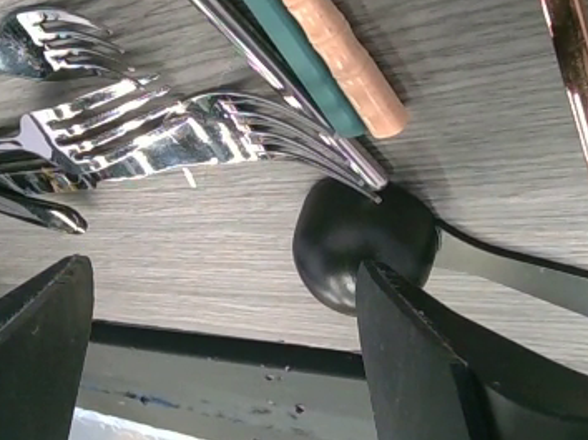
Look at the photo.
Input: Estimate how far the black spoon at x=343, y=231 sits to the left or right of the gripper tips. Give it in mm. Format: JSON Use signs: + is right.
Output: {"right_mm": 30}
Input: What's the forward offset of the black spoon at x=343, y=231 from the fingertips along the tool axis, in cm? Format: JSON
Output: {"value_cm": 1.4}
